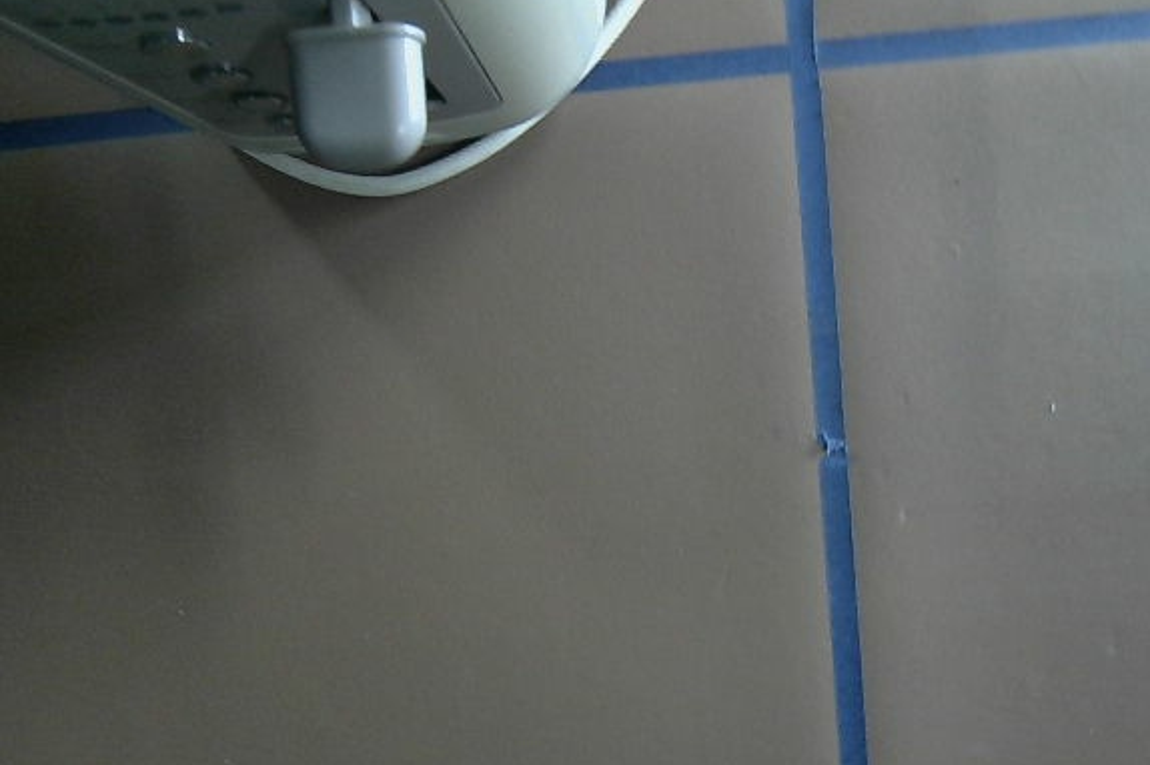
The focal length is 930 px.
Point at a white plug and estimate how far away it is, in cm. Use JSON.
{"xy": [353, 65], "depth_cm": 18.4}
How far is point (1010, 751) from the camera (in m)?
0.329
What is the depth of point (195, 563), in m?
0.332
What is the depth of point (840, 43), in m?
0.318
